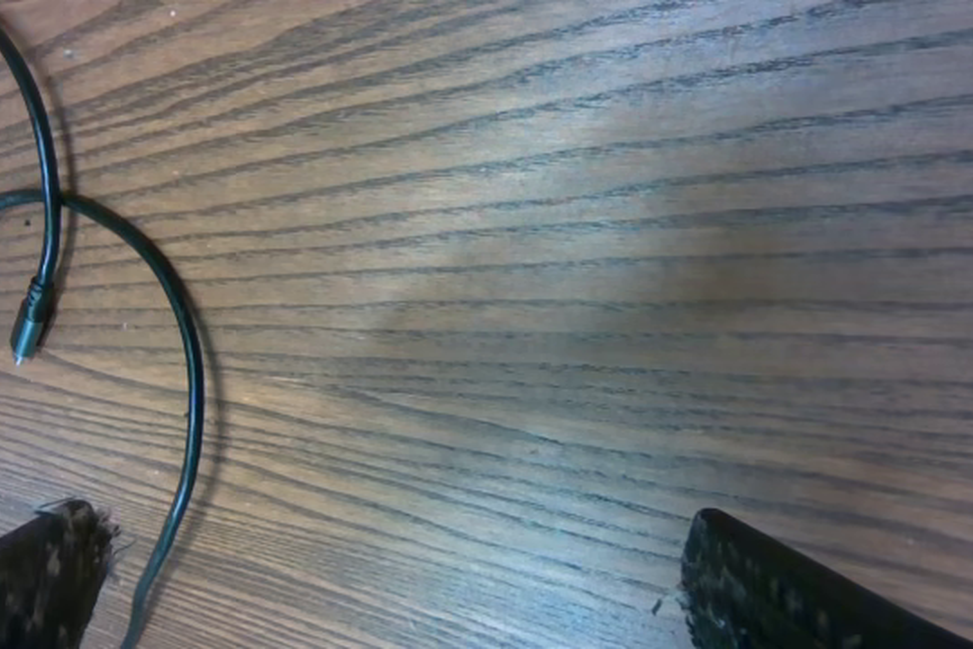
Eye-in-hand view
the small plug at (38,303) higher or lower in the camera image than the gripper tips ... higher
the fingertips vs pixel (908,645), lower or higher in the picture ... higher
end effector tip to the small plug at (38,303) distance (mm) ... 187
